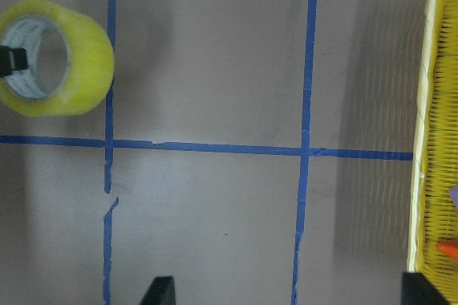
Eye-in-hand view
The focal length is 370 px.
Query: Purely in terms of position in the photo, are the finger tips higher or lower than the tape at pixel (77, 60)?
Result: The finger tips are lower in the photo.
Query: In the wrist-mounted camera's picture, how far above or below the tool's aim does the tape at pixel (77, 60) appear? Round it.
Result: About 12 centimetres up.
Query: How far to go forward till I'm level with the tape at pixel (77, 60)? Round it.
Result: The tape at pixel (77, 60) is 21 centimetres ahead.
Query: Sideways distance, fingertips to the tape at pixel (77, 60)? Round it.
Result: 19 centimetres left or so.
